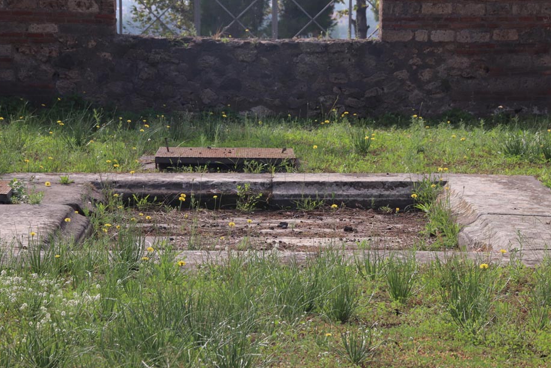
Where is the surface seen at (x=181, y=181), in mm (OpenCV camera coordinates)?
(-760, -19, 5457)

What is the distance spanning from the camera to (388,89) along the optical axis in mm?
8818

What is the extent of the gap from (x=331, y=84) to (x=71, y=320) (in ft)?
22.1

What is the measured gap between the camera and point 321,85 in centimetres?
885

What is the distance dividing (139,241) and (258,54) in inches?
224

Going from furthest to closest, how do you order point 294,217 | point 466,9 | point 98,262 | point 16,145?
point 466,9
point 16,145
point 294,217
point 98,262

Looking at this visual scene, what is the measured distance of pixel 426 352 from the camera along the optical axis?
8.57ft

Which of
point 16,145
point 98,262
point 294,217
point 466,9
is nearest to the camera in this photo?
point 98,262

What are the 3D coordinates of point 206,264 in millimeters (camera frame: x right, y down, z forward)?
(-349, 407, 3420)

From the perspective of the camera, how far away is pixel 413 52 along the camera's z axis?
870 cm

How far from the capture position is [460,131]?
762 centimetres

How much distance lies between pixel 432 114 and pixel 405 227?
416cm

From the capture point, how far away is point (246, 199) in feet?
17.9

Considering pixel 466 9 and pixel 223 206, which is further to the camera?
pixel 466 9

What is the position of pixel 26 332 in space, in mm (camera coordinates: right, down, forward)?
(-926, 552, 2509)

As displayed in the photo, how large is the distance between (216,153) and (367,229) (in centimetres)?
181

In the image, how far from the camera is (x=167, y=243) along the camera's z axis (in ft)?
12.0

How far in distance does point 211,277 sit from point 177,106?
19.2ft

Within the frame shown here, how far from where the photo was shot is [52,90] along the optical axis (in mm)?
8690

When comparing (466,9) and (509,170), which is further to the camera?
(466,9)

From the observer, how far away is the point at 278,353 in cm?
256

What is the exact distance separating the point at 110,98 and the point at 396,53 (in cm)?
374

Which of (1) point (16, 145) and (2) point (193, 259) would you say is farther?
(1) point (16, 145)
